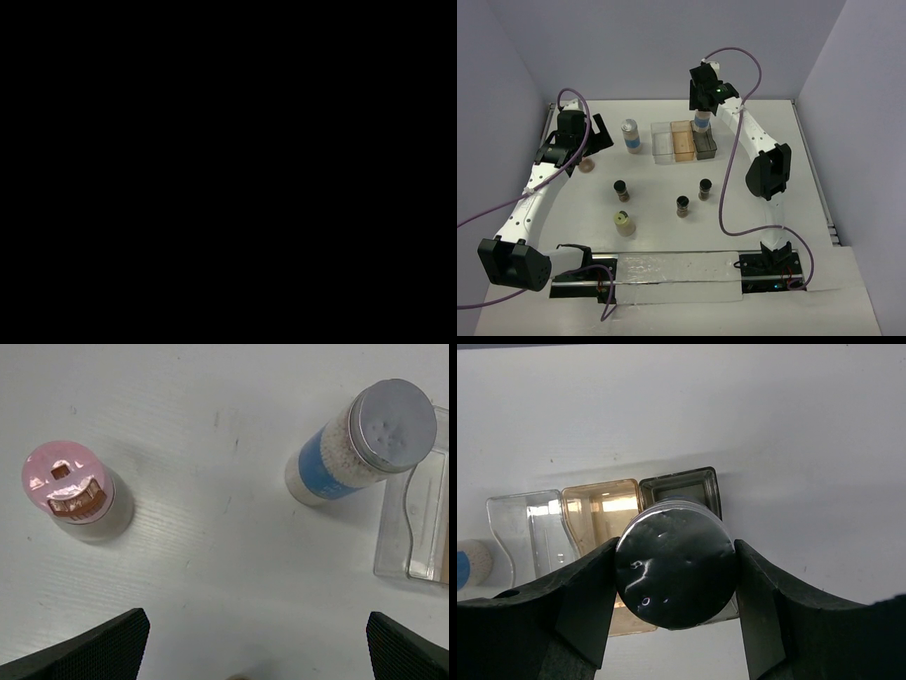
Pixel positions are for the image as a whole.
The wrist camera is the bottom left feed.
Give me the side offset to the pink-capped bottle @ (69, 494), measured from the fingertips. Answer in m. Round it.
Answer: left by 0.12 m
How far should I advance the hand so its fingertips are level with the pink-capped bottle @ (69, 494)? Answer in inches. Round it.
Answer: 4 in
